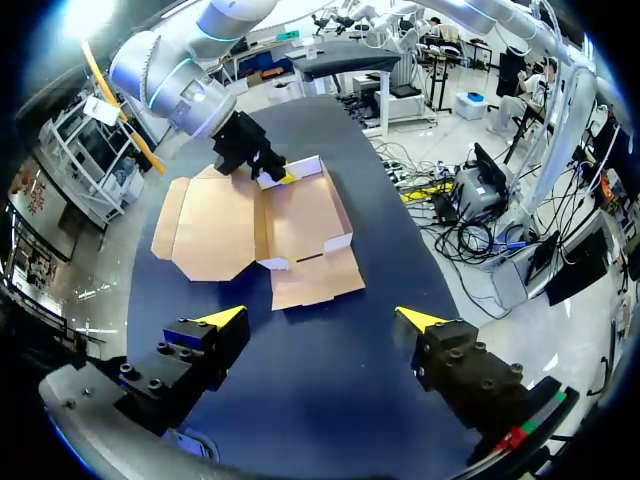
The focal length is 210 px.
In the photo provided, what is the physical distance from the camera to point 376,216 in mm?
355

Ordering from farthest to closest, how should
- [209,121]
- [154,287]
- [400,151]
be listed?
[400,151], [154,287], [209,121]

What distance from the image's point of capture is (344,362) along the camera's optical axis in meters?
0.247

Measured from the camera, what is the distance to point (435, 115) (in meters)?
1.664

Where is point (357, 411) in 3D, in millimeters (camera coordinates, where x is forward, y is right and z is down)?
(206, 48, 237)

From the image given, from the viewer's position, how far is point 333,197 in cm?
38.0

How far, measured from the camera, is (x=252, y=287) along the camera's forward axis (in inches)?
12.82

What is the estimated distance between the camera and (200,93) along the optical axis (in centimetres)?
20.9

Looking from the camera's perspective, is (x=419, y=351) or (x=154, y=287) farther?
(x=154, y=287)

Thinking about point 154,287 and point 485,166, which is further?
point 485,166

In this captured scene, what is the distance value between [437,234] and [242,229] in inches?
39.49

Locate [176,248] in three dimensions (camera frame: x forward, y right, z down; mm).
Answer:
(289, -240, 23)

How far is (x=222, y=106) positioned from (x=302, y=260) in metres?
0.270

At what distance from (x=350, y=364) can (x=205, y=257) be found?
0.882ft

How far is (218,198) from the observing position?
1.139ft

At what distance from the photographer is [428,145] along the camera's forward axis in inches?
60.91

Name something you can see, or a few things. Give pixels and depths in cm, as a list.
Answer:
- box (270, 225): 38.1 cm
- desk (330, 390): 22.9 cm

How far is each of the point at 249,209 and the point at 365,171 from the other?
240 millimetres
